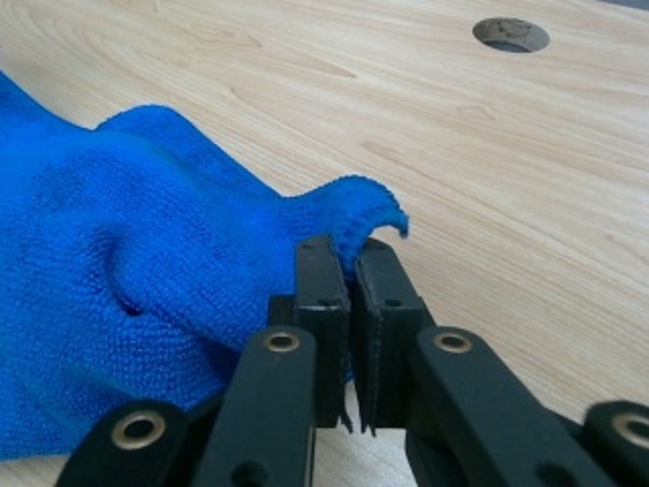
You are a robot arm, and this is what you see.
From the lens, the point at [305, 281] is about 8.6 centimetres away.
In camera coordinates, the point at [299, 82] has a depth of 26.4 centimetres.
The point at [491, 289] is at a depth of 17.6 centimetres.
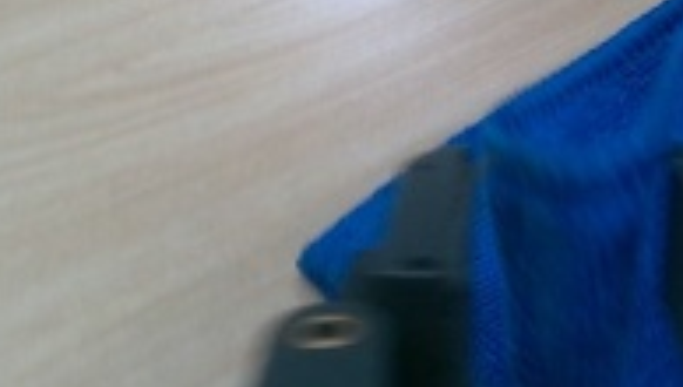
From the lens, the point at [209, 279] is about 19.5 centimetres away.
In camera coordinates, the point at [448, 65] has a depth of 23.4 centimetres.
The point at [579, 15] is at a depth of 24.4 centimetres.
